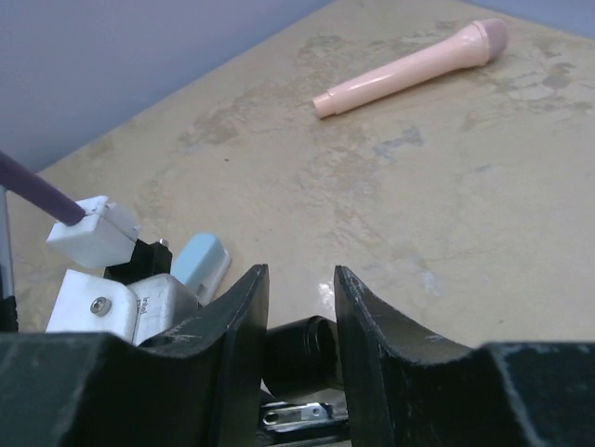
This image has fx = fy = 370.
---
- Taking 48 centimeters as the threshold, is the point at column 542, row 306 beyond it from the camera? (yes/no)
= No
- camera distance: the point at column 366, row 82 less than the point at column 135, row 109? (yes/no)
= Yes
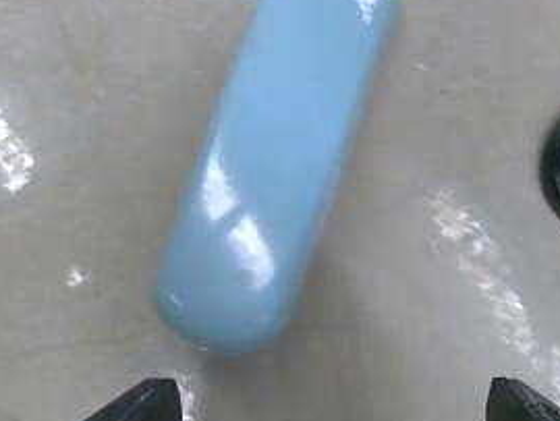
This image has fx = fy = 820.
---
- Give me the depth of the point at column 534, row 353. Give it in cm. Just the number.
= 21
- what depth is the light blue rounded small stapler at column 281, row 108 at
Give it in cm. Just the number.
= 17
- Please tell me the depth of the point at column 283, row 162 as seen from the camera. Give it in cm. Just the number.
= 17
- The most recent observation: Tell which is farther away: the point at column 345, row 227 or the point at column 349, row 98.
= point at column 345, row 227
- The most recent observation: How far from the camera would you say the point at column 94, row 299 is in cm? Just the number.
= 21
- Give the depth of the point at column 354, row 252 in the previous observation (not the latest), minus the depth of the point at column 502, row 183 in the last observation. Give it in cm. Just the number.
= 12
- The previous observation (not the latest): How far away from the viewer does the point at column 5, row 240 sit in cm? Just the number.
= 46
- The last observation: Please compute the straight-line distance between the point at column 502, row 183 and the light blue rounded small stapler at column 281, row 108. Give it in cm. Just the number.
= 7
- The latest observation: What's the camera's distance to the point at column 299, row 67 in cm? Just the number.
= 17
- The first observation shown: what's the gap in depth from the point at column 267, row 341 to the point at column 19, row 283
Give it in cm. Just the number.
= 28
